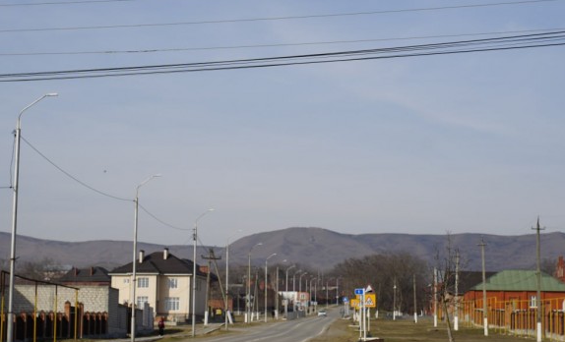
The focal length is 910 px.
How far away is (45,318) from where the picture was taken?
53775mm

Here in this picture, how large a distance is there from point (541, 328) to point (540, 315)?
3960mm

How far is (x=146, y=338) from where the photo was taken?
64.3 m

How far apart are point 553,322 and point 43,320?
126ft

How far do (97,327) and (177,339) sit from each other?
643cm

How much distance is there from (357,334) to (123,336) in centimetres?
1861

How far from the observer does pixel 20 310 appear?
231 ft

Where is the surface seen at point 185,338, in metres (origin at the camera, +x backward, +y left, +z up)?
(-63.59, 6.81, -11.78)

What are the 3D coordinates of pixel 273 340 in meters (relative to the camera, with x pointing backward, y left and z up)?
(-60.20, 0.63, -11.24)

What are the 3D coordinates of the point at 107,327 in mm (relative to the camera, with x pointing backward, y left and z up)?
(-67629, 13096, -11768)

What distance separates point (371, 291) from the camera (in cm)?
4793

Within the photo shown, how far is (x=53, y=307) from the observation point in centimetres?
6943

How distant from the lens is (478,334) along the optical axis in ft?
264

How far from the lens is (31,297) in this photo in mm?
72016

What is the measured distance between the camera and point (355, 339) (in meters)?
59.7

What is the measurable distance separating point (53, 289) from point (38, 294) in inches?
108

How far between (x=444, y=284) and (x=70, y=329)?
3308cm

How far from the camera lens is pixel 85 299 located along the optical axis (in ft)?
229
